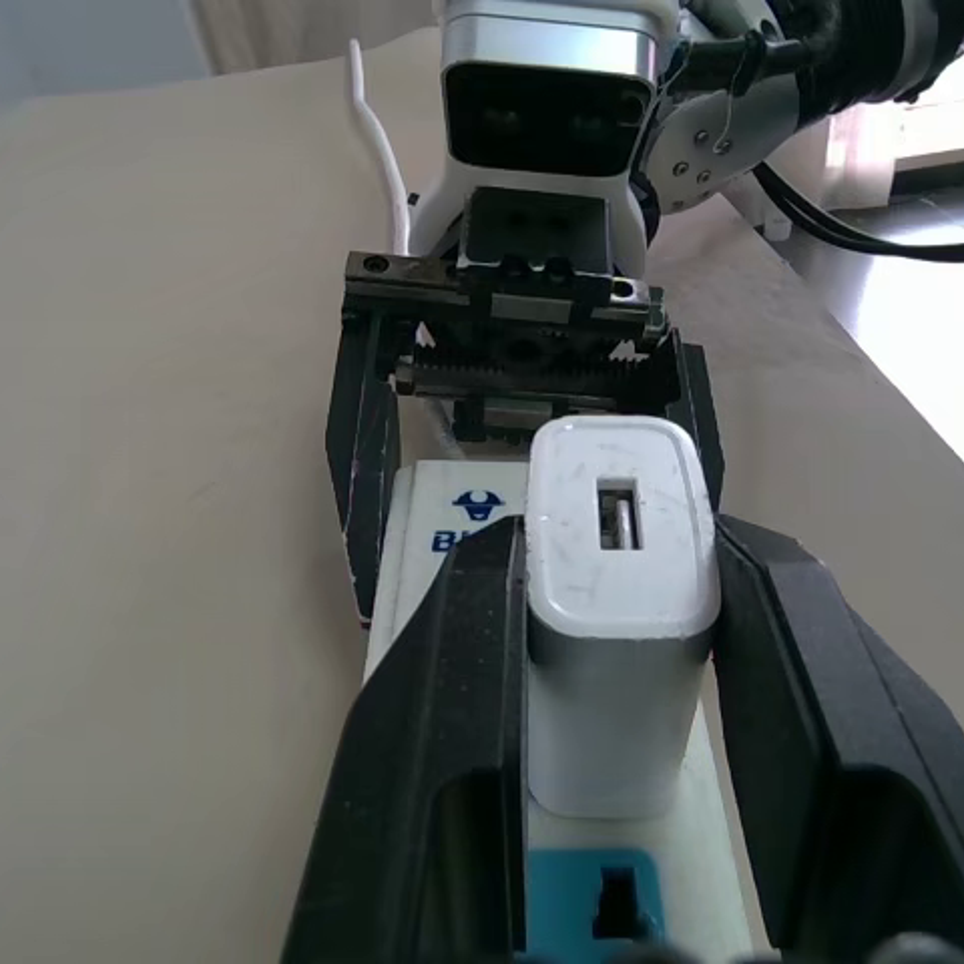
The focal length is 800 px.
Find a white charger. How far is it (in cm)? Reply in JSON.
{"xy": [621, 585], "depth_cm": 9.0}
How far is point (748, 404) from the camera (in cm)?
24.0
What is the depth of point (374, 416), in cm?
18.0
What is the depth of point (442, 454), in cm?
22.5
